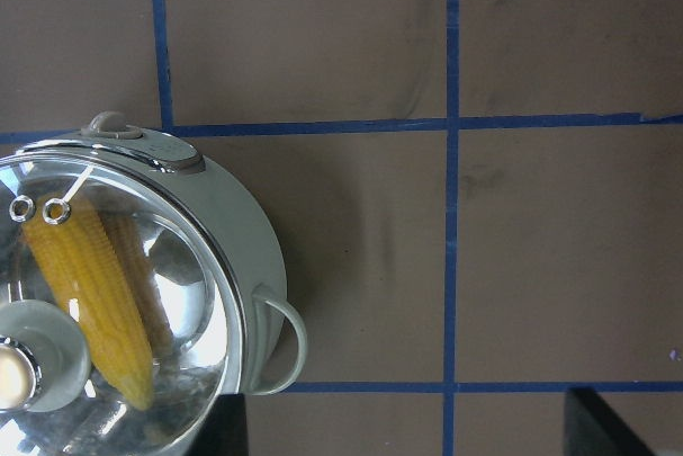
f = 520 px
Distance between end-effector fingertips and the pot at pixel (257, 265)? No need to be exact. Spell it out.
two hundred twenty-two millimetres
